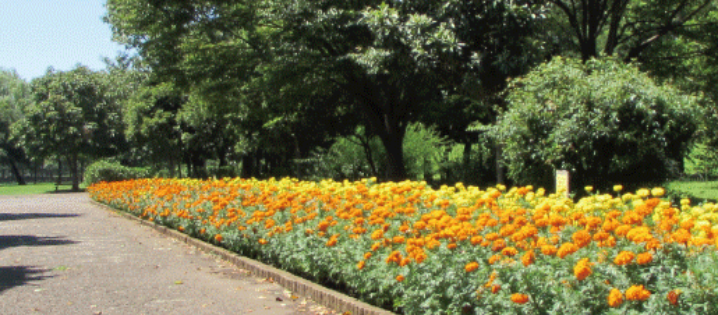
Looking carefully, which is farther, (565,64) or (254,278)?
(565,64)

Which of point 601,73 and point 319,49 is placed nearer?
point 601,73

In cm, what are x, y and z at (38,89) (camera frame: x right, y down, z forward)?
(-2340, -503, 6635)

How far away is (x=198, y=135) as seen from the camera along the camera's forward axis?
156 feet

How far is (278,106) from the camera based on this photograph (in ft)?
86.3

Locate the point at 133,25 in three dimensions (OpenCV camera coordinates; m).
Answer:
(-6.15, -3.62, 24.48)

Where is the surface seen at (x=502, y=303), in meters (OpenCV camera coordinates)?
(0.88, 0.88, 5.41)

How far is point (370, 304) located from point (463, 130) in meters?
25.0

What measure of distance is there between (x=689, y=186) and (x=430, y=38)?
20832 millimetres

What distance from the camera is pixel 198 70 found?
24.0m

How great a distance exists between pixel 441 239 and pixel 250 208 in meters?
6.63

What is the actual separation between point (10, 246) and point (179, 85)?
9.21 meters

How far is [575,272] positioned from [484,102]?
1471cm

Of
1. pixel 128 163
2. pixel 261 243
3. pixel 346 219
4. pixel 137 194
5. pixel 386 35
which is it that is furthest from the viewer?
pixel 128 163

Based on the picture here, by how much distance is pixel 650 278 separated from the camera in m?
4.79

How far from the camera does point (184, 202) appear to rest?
17.2m

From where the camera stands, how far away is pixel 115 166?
5372 cm

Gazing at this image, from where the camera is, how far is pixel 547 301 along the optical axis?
5.18 m

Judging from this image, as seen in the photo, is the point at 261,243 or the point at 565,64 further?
the point at 565,64

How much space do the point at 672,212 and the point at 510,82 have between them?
1057 cm

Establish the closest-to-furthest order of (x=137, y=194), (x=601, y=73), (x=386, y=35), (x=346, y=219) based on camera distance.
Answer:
(x=346, y=219), (x=601, y=73), (x=386, y=35), (x=137, y=194)

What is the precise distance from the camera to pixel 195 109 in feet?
123

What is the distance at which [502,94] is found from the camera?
16.7 m
